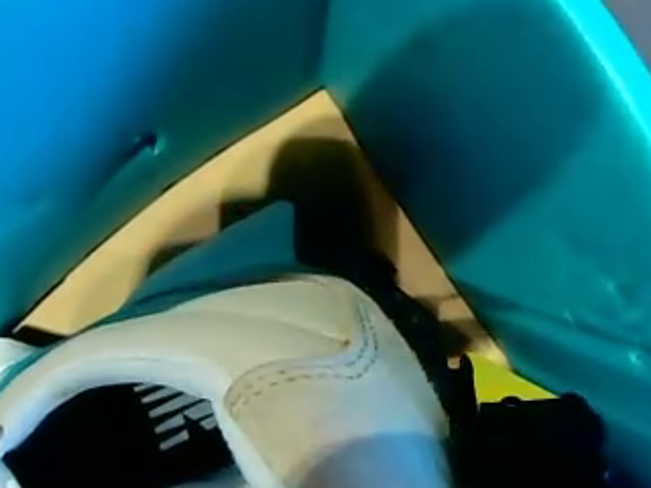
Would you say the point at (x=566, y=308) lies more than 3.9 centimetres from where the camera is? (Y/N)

Y

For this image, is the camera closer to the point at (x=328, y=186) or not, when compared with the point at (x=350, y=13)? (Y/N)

N

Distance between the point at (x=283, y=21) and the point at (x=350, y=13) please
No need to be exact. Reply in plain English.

Around 2 centimetres, point to point.

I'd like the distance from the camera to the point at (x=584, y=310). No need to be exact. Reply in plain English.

8 centimetres from the camera.

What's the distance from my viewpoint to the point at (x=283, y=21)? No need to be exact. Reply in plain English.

Roughly 10 centimetres.

